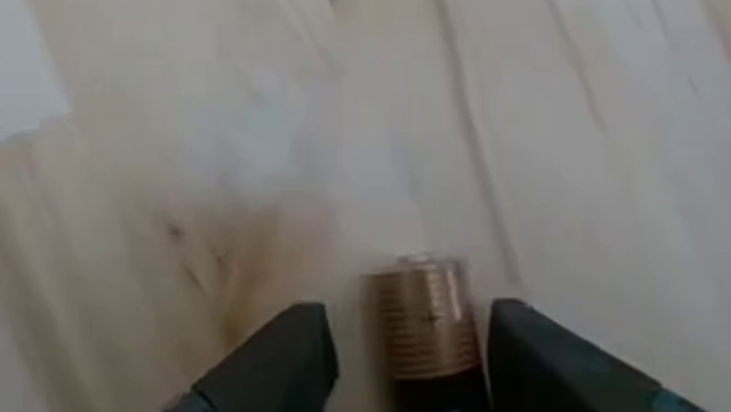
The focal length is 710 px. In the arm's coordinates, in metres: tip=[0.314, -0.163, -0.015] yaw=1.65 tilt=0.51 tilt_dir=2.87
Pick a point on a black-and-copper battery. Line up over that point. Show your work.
Black-and-copper battery: at (423, 318)
Where the gripper would land: (398, 332)
Error right in the picture ≈ -0.003 m
Error up in the picture ≈ 0.002 m
Picture right, in the arm's axes = (cos(yaw), sin(yaw)) = (cos(1.65), sin(1.65)) = (-0.079, 0.997)
Picture up, in the arm's axes = (-sin(yaw), cos(yaw)) = (-0.997, -0.079)
Move = error right × picture right + error up × picture up = -0.003 × (-0.079, 0.997) + 0.002 × (-0.997, -0.079) = (-0.002, -0.003) m
New position = tip + move = (0.314, -0.163) + (-0.002, -0.003) = (0.312, -0.166) m
Distance to move = √((-0.002)² + (-0.003)²) = 0.004 m
Lined up to begin with (within 0.02 m)? 0.004 < 0.02, so yes
